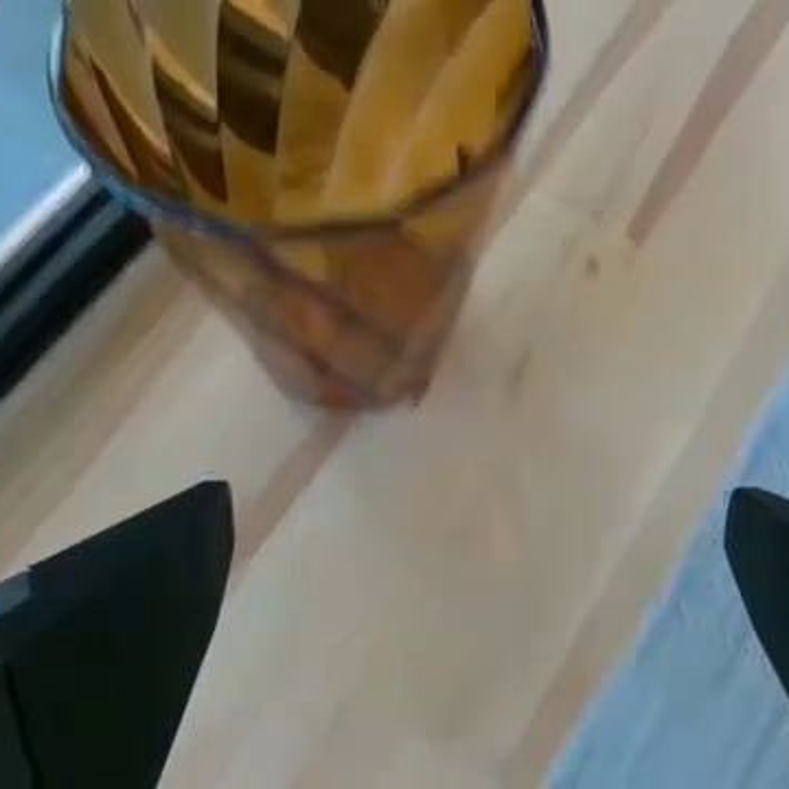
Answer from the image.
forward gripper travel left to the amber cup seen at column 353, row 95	9.7 cm
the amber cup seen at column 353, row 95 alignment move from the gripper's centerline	Left 3.0 cm; up 6.7 cm
